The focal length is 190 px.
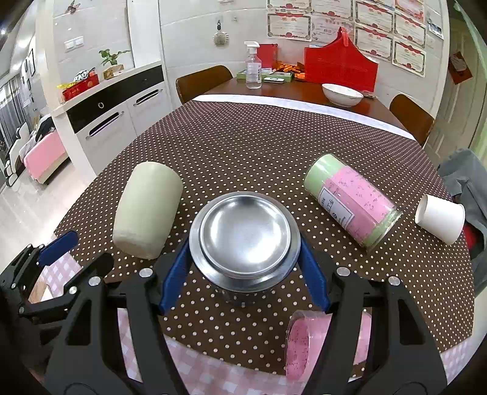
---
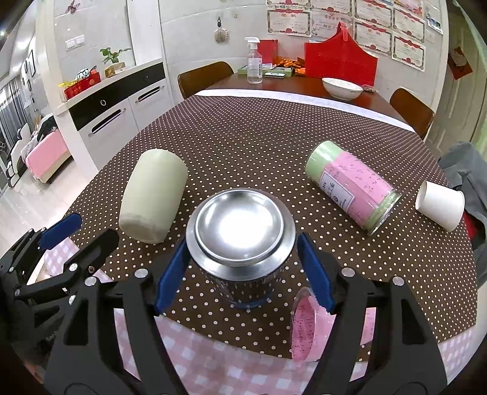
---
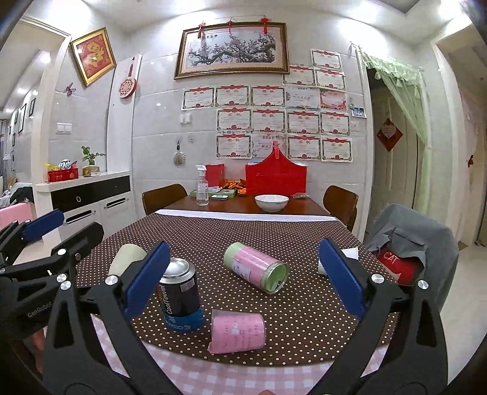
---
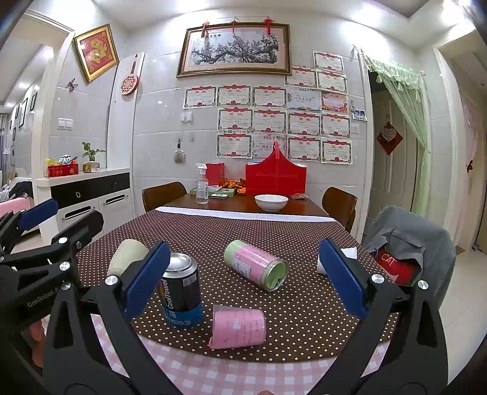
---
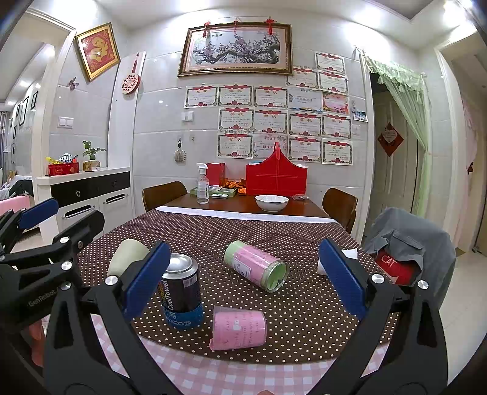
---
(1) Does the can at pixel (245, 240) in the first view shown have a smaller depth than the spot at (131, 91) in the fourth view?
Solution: yes
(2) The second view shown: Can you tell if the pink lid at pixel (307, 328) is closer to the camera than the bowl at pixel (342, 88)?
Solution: yes
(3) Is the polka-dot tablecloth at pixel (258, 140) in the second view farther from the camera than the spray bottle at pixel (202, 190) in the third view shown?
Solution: no
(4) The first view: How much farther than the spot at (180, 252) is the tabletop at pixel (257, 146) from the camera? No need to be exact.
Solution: 287 mm
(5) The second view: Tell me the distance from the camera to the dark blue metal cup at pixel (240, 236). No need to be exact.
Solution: 95 mm
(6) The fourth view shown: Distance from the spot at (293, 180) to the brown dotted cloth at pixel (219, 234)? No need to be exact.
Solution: 786 mm
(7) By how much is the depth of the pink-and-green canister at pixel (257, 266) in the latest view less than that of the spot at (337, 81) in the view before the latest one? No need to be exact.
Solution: 956 mm
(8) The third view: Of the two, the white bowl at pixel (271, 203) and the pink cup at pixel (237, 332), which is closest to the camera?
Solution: the pink cup
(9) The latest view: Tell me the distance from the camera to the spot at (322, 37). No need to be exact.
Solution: 1220 mm
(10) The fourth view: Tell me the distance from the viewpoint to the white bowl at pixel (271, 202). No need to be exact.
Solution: 876 mm
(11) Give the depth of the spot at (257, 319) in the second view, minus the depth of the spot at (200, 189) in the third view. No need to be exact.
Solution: -859 mm
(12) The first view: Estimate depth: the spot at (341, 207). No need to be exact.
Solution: 206 mm
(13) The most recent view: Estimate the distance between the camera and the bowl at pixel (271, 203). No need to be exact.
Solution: 877 mm
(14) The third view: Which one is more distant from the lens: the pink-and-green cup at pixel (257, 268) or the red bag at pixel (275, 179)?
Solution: the red bag
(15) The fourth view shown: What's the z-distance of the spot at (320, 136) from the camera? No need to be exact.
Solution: 1389 mm
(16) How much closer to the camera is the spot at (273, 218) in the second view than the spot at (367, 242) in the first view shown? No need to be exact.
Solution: 73 mm
